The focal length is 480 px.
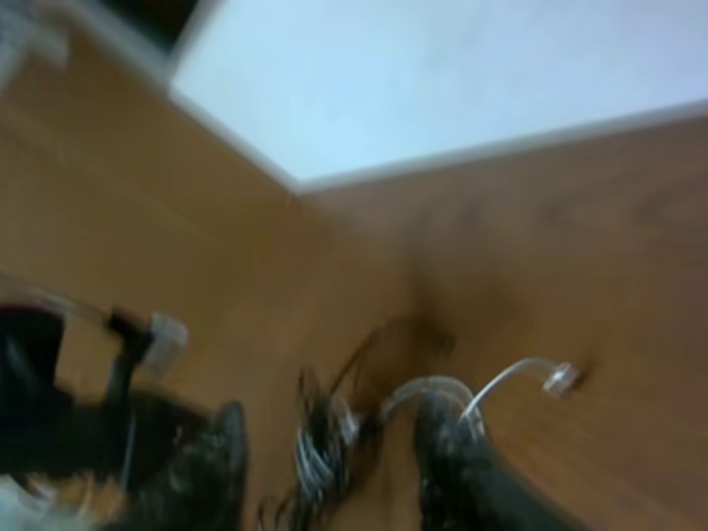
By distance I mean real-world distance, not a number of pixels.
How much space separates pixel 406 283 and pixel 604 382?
0.275 metres

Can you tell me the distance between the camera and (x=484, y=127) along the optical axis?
59.4cm

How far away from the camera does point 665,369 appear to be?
0.332 meters

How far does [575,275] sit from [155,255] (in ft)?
2.700

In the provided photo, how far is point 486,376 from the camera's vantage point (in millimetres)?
434

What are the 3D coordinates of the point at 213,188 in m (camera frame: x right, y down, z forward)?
(-0.309, -0.170, 1.029)

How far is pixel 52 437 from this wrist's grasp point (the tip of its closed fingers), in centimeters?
30.9

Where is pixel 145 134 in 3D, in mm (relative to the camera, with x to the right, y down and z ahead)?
(-434, -271, 962)

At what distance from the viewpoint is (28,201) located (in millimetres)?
866

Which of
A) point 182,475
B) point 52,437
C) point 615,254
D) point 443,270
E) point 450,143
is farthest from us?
point 450,143

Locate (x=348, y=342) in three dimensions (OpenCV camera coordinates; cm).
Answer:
(-0.8, 10.0, 62.0)

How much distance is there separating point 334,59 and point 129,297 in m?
0.648

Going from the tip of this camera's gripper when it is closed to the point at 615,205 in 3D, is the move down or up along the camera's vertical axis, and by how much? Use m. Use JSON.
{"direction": "up", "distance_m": 0.087}

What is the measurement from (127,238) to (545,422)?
85.9 cm

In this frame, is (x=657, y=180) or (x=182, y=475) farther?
(x=657, y=180)

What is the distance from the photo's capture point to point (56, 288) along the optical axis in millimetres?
894

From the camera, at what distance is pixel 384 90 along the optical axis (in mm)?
628

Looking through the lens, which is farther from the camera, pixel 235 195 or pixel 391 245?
pixel 235 195

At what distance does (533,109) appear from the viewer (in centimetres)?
51.9

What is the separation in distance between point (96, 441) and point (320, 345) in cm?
36.5

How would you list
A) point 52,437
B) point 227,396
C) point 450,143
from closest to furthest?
point 52,437 < point 450,143 < point 227,396

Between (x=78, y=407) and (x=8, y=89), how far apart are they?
32.11 inches

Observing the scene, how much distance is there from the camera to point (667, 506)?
0.291m

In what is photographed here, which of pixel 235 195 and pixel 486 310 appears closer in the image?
pixel 486 310

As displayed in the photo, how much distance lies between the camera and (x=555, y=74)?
0.460m

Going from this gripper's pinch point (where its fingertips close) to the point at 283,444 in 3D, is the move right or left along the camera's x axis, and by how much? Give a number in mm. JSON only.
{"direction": "left", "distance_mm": 83}

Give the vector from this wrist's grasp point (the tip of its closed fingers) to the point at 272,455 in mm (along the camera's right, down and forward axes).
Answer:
(-99, 210, 517)
